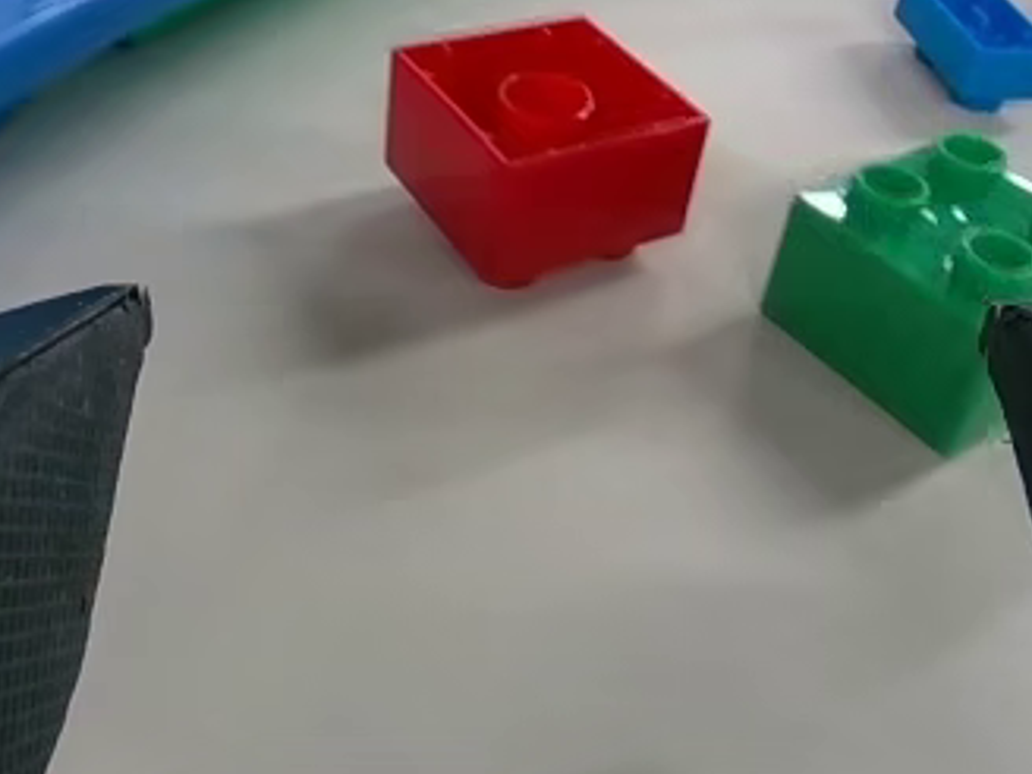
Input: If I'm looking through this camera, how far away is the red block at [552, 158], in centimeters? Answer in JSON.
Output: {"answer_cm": 15.6}
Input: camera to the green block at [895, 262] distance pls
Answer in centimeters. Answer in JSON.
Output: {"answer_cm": 15.1}
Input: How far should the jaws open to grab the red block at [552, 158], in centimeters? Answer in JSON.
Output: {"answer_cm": 4.4}
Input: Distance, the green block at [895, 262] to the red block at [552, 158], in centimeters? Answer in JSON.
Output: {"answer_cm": 4.4}
